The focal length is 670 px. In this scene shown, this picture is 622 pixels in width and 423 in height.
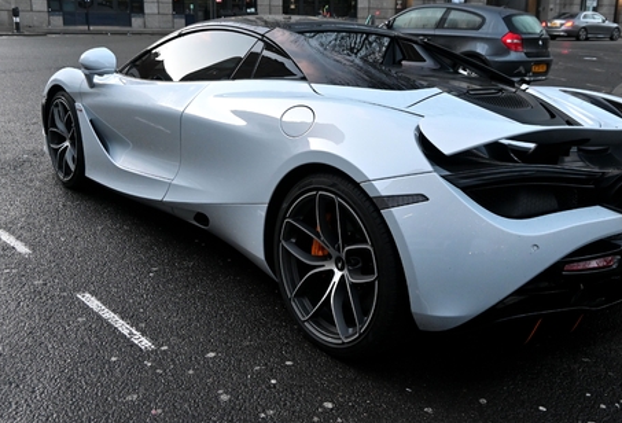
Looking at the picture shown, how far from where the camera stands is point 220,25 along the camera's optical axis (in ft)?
12.8

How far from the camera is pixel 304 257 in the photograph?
9.53 ft

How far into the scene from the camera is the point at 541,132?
2.40m

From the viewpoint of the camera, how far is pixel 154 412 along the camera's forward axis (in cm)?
250

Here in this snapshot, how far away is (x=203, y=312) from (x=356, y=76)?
1.34m

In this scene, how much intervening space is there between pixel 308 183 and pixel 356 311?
1.84 feet

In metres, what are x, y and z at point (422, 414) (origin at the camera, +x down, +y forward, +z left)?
(0.75, 2.49, -0.42)

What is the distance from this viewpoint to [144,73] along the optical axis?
4316mm

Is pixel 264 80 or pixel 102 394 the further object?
pixel 264 80

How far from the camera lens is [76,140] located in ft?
16.0

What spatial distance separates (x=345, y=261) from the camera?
2.72 m

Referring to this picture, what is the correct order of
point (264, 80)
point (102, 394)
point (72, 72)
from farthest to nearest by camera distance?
point (72, 72) → point (264, 80) → point (102, 394)

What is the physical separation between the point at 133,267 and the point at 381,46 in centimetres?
188

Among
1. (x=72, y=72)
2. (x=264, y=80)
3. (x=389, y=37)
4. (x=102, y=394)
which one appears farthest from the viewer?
(x=72, y=72)

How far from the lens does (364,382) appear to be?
2.69 meters

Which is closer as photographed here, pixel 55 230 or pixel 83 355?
pixel 83 355

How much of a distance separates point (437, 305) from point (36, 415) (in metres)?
1.49

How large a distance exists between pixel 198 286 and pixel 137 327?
1.69ft

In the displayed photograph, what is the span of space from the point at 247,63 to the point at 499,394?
2.05m

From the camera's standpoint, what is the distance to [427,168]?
2.40 meters

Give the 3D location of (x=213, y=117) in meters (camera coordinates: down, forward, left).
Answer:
(-0.48, 3.43, 0.49)

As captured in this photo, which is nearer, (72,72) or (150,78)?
(150,78)

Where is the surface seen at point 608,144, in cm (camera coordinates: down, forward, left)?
(-27, 262, -121)
